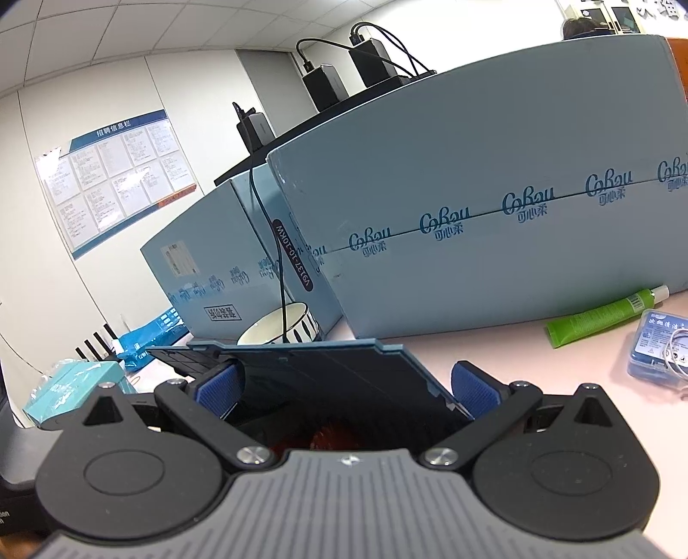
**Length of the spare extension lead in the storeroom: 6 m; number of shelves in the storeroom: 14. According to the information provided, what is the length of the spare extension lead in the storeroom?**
The spare extension lead in the storeroom is 6 m long.

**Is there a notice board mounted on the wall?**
Yes, a notice board is mounted on the white wall.

**How far apart are the point at <180, 217> and the green tube seen at <606, 316> in real space, point to point (inches)? Format: JSON**
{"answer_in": 24.2}

**Who's farther from the camera here, the point at <479, 106> or the point at <269, 66>? Format: JSON**
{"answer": "point at <269, 66>"}

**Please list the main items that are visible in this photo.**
Visible items include light blue boxes, black adapters with cables, a green tube, a cup, a clear-lidded blue case, tissue-style packs, a wall notice board and a dark open container.

**I want to know how far the green tube seen at <606, 316> is from the camera. In inches, please. Format: JSON**
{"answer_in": 9.6}

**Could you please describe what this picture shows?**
The picture shows a gripper's view of a pale tabletop with a dark open container in front, large light blue boxes behind it, assorted small items around them, and a notice board on the white wall.

